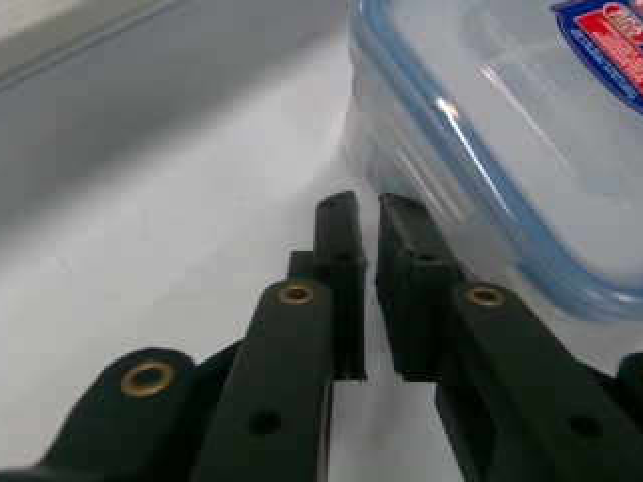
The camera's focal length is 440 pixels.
**Question:** What's the distance from my viewpoint to the point at (71,191)?
**Answer:** 4.7 inches

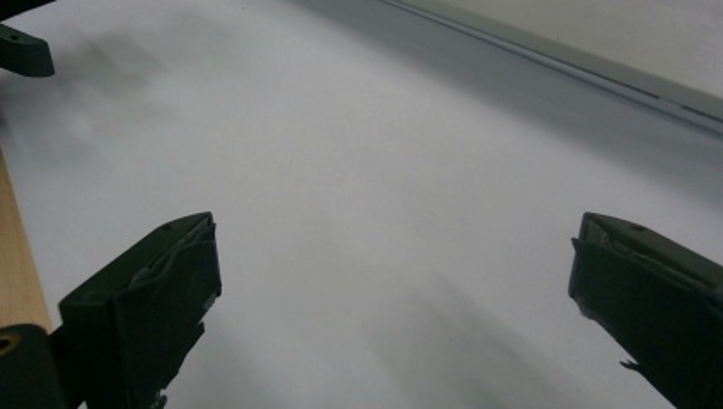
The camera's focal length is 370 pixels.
**Question:** What's the distance from my viewpoint to the point at (379,94)?
**Answer:** 8.5 inches

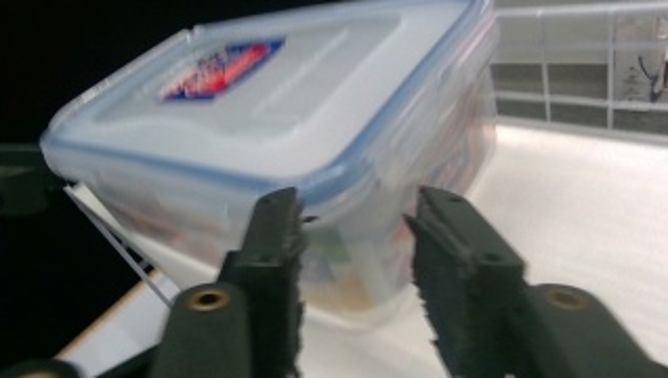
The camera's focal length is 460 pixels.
**Question:** What's the distance from my viewpoint to the point at (501,351)?
**Answer:** 3.0 inches

